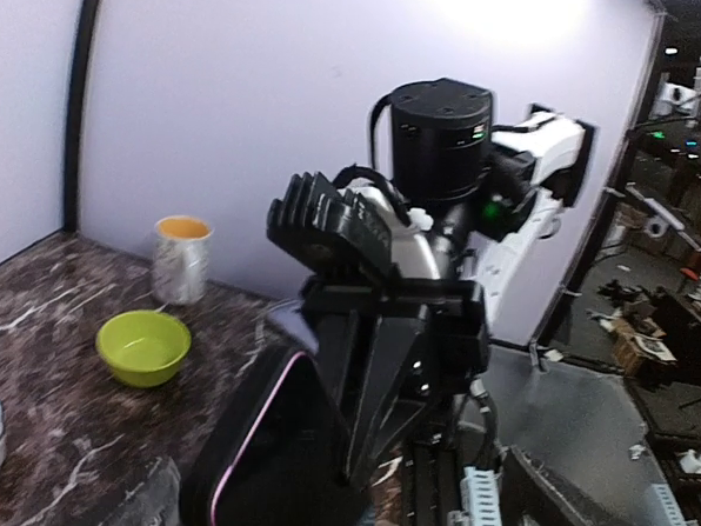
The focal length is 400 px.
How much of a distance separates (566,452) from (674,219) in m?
0.412

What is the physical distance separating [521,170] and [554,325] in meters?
0.553

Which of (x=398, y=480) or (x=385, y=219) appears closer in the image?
(x=385, y=219)

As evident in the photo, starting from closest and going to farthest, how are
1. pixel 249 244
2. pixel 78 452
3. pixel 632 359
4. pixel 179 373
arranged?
pixel 78 452, pixel 179 373, pixel 249 244, pixel 632 359

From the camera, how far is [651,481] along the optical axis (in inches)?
18.54

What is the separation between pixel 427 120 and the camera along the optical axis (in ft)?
0.657

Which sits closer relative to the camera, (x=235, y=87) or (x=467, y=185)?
(x=467, y=185)

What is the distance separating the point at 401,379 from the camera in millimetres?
174

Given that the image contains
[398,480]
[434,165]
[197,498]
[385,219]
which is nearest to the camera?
[197,498]

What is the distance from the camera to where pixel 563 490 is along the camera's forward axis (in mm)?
68

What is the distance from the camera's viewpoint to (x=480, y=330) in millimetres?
189

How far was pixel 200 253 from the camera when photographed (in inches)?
21.92

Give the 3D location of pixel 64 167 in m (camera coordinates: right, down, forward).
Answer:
(-0.588, -0.200, 0.672)

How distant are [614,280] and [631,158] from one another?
13.427ft

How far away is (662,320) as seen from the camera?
267.7 cm

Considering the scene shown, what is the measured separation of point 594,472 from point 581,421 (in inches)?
4.64

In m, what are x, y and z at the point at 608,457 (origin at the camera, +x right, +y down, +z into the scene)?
(0.424, 0.311, 0.512)

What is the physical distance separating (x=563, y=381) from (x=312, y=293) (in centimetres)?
67.9

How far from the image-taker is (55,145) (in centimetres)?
62.9

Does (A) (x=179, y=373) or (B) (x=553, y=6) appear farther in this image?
(B) (x=553, y=6)

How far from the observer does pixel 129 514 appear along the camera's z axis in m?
0.063

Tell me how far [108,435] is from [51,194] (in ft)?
1.859

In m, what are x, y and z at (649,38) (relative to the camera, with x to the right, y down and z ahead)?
(0.522, -0.388, 0.491)
